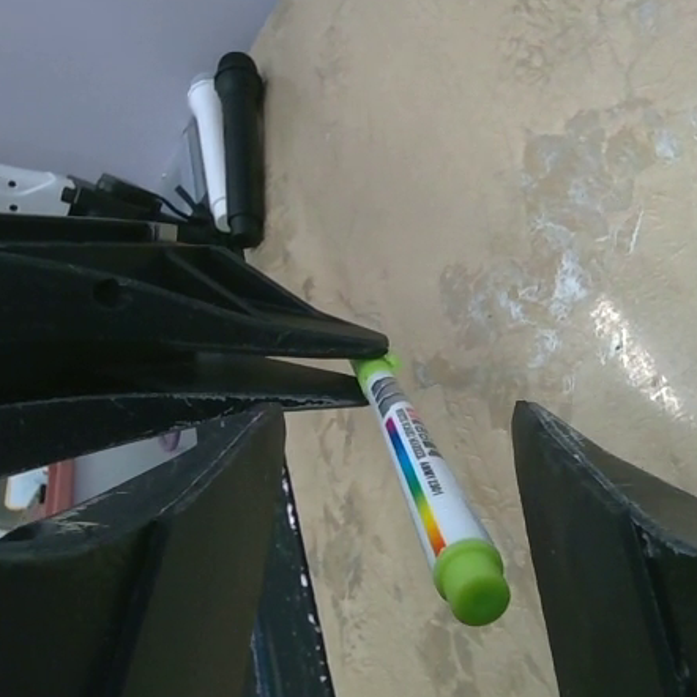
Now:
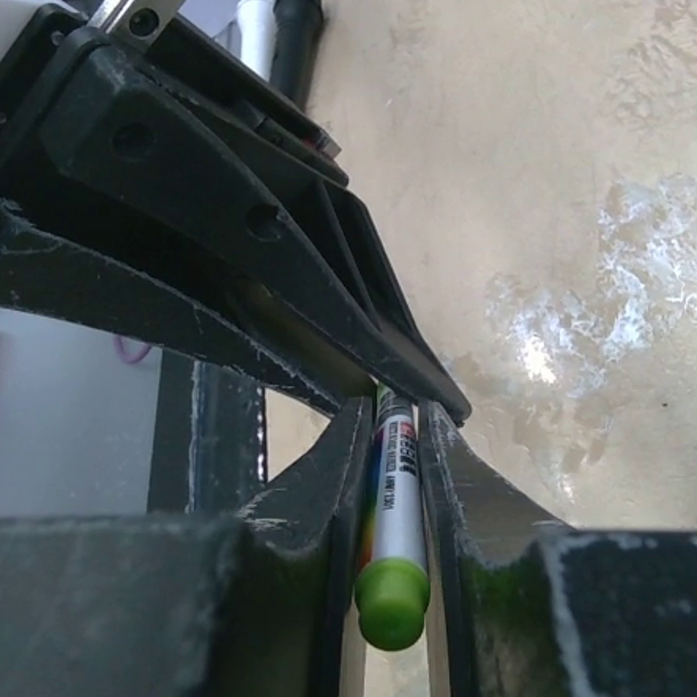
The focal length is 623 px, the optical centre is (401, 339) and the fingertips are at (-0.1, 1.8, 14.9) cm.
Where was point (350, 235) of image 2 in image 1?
[215, 273]
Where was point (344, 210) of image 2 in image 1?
[204, 259]
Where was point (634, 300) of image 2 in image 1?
[568, 251]
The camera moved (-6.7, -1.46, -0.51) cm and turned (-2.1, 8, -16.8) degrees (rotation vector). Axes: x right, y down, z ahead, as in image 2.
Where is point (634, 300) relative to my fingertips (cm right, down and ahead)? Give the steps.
Same point in image 1: (568, 251)
Lens distortion: small
Without the rotation = (568, 251) rotated by (2.1, -8, 16.8) degrees = (500, 269)
Disparity in x = 500 − 634 = -134 px
Pixels from centre = 500 − 401 = 99 px
Depth = (focal length × move right − pixels from centre × move ahead) / disparity = (623 × (-6.7) − 99 × (-0.51)) / (-134) = (-4174.1 − (-50.49)) / (-134) = -4123.61 / (-134) = 30.8 cm
Right of the camera = (x − centre x) × depth / focal length = (634 − 401) × 30.8 / 623 = 11.5 cm
Down from the camera = (y − centre y) × depth / focal length = (300 − 339) × 30.8 / 623 = -1.9 cm
From the fingertips = (right, down, depth) − fingertips = (11.5, -1.9, 30.8) − (-0.1, 1.8, 14.9) = (11.6, -3.7, 15.9) cm
Is that point where the fingertips would close? no
